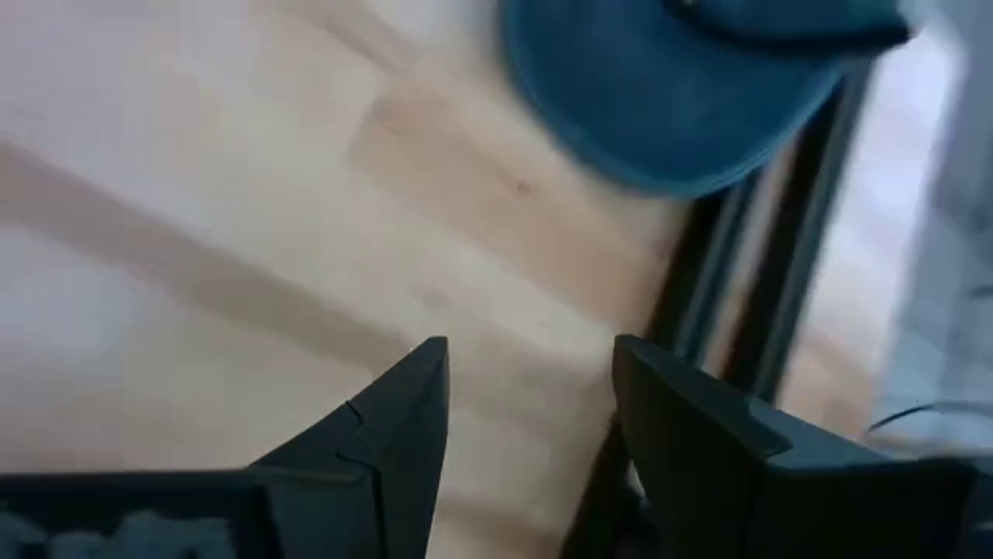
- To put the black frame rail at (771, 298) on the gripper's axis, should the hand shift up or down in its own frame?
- Move the gripper down.
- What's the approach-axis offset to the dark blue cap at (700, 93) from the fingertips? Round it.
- Roughly 16 cm.
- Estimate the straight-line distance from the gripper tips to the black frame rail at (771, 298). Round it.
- 20 cm in a straight line.
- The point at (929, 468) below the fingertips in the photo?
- Yes.
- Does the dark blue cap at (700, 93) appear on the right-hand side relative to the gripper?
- yes
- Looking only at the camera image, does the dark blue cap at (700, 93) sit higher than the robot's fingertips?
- Yes.
